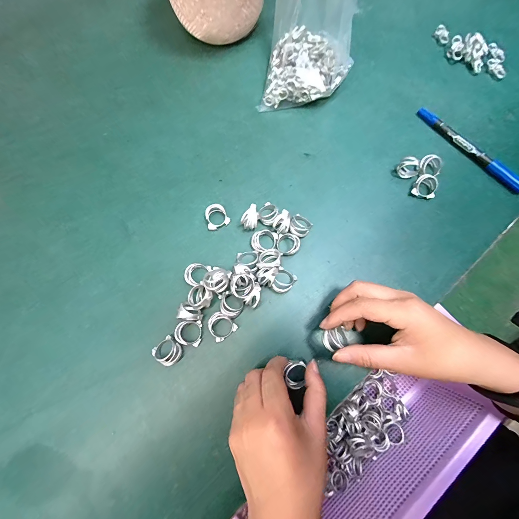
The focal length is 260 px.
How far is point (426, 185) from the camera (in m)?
0.269
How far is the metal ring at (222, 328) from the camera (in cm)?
24.4
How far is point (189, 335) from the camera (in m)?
0.234
